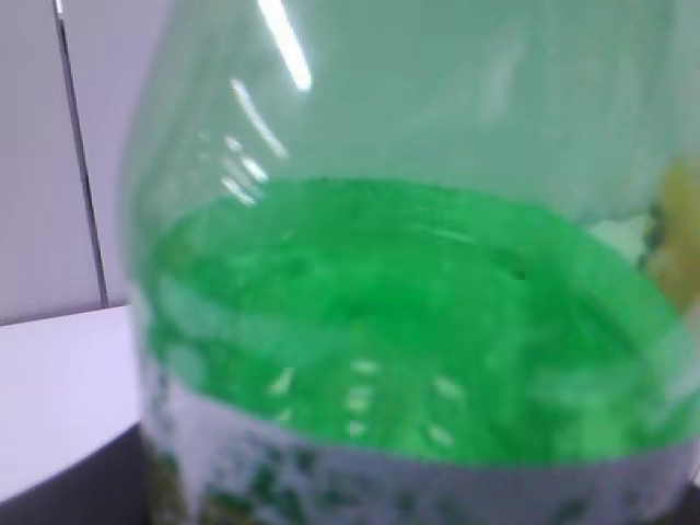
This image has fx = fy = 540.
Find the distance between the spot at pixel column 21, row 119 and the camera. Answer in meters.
About 0.26 meters
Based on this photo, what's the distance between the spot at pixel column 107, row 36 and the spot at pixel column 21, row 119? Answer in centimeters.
About 6 centimeters
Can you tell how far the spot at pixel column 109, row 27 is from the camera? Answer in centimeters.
About 26 centimeters
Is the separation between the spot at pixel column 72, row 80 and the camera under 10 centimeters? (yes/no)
No
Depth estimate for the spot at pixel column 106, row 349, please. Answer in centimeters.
About 21 centimeters
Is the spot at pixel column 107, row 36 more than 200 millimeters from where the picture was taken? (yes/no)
Yes
